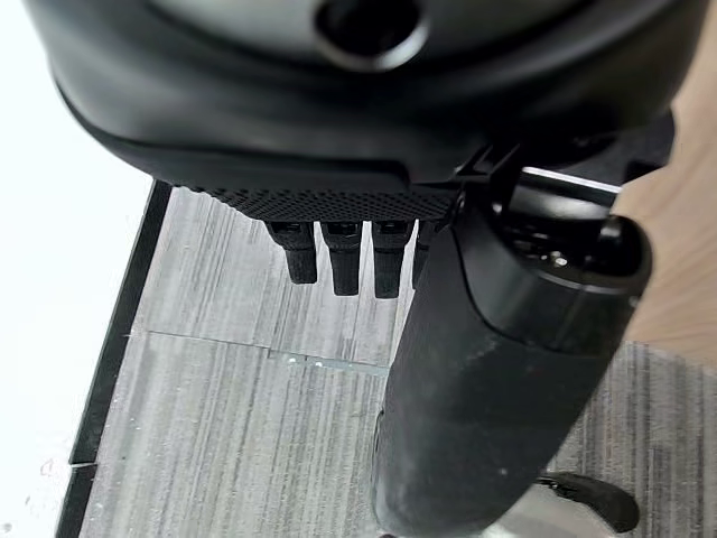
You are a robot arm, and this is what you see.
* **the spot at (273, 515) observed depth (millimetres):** 566
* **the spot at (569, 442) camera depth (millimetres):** 492
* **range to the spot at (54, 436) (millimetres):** 591
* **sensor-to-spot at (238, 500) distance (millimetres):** 582
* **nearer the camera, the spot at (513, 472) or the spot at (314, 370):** spot at (513, 472)
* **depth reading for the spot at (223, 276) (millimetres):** 679
